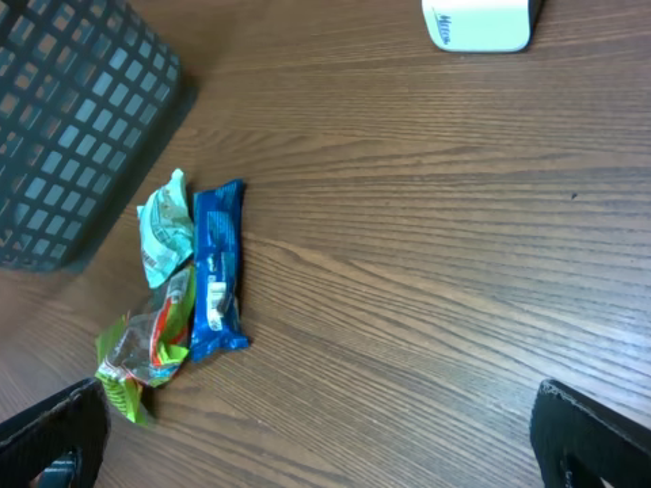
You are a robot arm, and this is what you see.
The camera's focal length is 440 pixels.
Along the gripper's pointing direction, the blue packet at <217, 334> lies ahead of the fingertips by 26.4 cm.
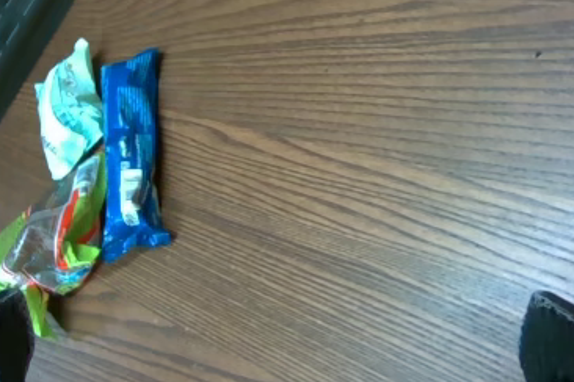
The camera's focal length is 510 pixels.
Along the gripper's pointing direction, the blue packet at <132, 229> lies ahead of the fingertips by 26.3 cm.
